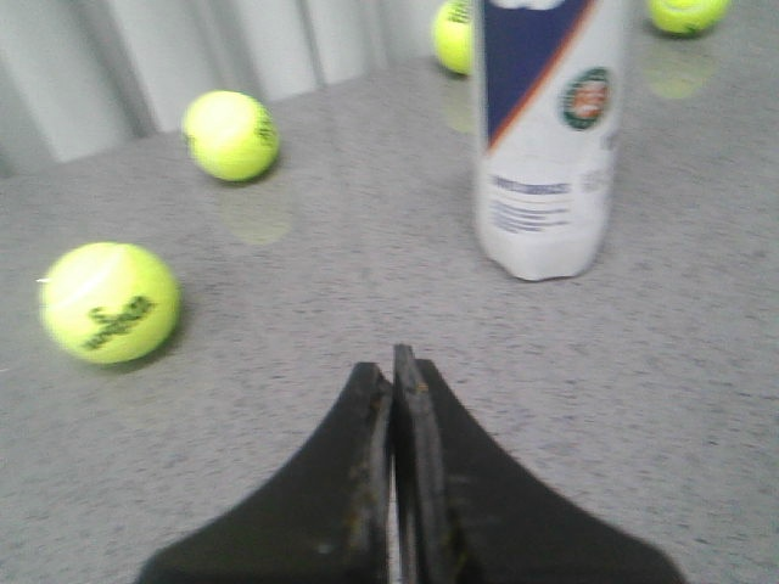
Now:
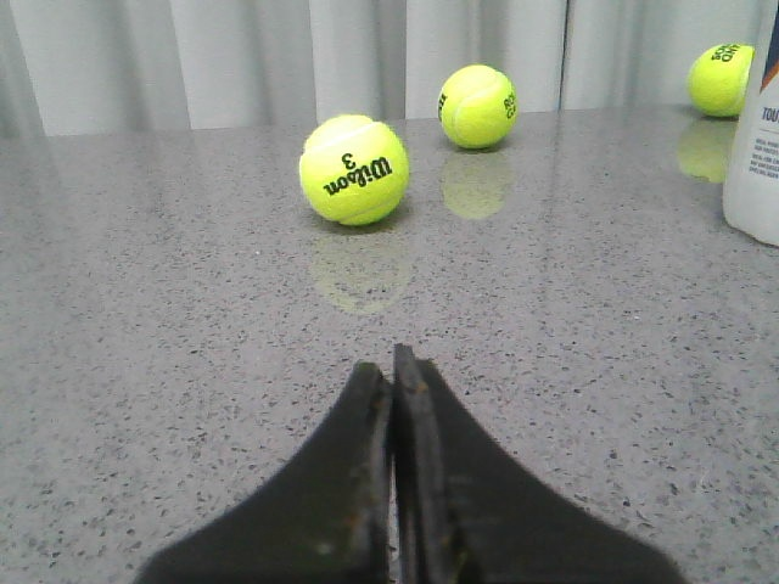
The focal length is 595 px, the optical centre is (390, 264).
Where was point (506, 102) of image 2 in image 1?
[262, 132]
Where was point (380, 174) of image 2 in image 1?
[140, 315]
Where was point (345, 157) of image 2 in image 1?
[92, 313]
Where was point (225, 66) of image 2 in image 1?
out of view
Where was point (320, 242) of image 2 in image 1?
[99, 397]
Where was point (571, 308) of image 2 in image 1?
hidden
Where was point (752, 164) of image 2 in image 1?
[494, 219]
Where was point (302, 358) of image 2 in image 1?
out of view
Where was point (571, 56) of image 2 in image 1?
[317, 30]
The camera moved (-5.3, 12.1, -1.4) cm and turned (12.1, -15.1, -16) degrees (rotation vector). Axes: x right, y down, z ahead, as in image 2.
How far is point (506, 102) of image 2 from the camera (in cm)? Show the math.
Match in image 1: (262, 132)
Lens distortion: small
Without the rotation = (262, 132) rotated by (-12.1, 15.1, 16) degrees = (443, 253)
Shift in y = 253 - 102 = 151 px
Pixels from centre = 253 - 264 = -11 px
Depth = (focal length × move down - pixels from centre × move ahead) / shift = (595 × 12.1 - (-11) × (-1.4)) / 151 = (7199.5 - 15.4) / 151 = 7184.1 / 151 = 47.6 cm
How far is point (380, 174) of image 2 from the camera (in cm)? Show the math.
Match in image 1: (140, 315)
Lens distortion: small
Without the rotation = (140, 315) rotated by (-12.1, 15.1, 16) degrees = (283, 388)
Shift in y = 388 - 174 = 214 px
Pixels from centre = 388 - 264 = 124 px
Depth = (focal length × move down - pixels from centre × move ahead) / shift = (595 × 12.1 - 124 × (-1.4)) / 214 = (7199.5 - (-173.6)) / 214 = 7373.1 / 214 = 34.5 cm
